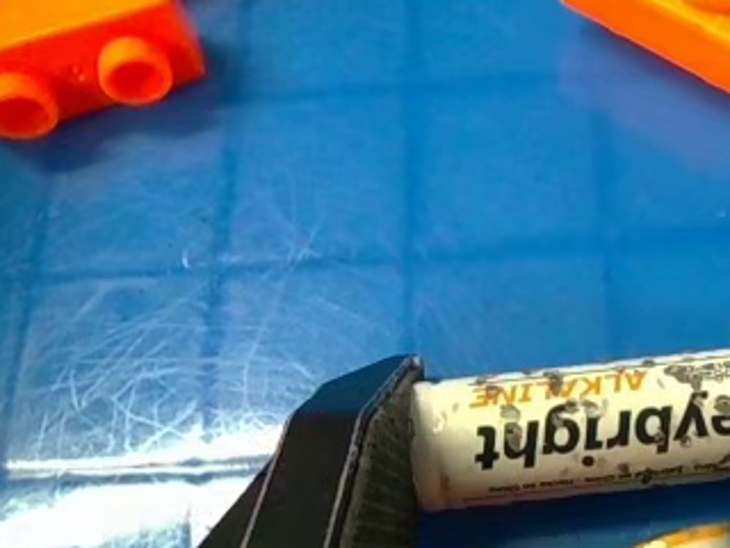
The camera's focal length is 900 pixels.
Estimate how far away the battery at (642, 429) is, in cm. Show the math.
Physical size ≈ 1.3 cm
Endpoints: (635, 361), (648, 483)
Size in the image = √((648 - 635)² + (483 - 361)²) = 123 px
Depth = focal length · physical size / size in the image = 900 · 1.3 / 123 = 9.5 cm
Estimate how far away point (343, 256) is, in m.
0.115
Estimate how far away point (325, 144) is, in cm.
12.2
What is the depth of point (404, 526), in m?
0.090
